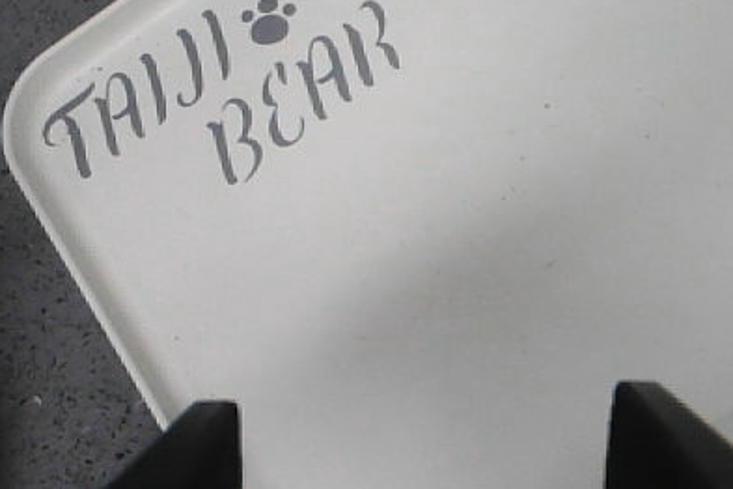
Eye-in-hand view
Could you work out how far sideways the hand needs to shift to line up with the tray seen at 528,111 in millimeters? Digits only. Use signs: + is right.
+42
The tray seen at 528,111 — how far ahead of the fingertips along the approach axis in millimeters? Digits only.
215
